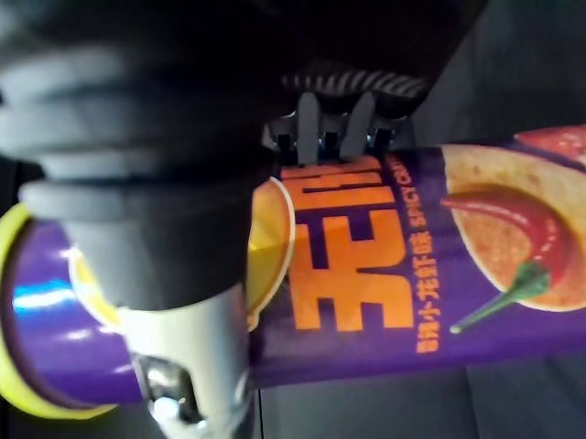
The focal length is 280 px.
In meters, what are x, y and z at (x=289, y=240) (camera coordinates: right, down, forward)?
(0.001, 0.003, 0.081)

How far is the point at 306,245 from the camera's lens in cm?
8.1

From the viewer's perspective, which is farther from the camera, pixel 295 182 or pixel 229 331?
pixel 295 182

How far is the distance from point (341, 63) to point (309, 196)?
36mm

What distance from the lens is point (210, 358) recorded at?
0.202 feet

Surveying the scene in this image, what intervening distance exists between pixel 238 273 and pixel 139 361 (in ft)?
0.10

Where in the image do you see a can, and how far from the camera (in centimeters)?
(385, 275), 7.8 centimeters

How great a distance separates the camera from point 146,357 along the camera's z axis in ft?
0.20

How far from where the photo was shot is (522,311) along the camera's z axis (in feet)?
0.26

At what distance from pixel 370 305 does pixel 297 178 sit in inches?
1.77

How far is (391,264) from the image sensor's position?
0.08 meters

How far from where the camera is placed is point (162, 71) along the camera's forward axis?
0.129 ft

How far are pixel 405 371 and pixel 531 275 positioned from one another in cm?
4.6

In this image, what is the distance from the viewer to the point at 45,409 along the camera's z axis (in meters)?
0.08

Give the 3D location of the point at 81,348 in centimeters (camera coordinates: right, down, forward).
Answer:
(-5.5, 3.2, 7.3)

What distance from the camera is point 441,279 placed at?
3.08 inches
